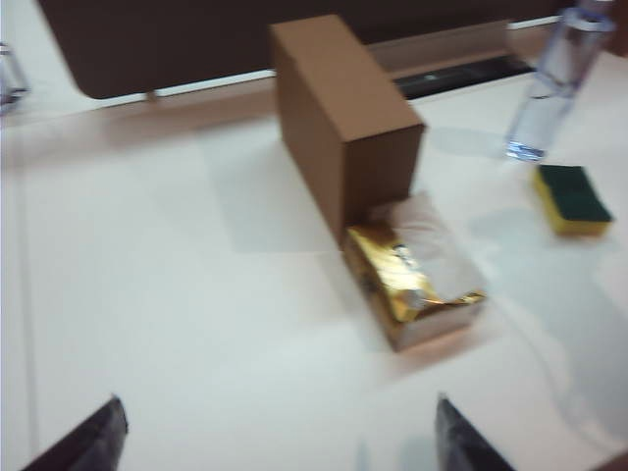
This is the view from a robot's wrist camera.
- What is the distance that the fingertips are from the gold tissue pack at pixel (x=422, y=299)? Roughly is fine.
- around 37 cm
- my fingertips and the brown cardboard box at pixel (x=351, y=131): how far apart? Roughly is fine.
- around 37 cm
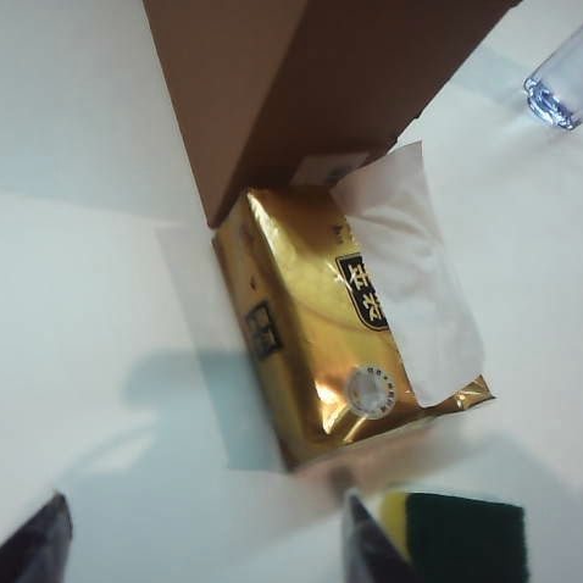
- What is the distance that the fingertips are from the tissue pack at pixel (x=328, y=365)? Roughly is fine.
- around 16 cm
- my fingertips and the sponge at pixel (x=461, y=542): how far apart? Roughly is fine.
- around 22 cm
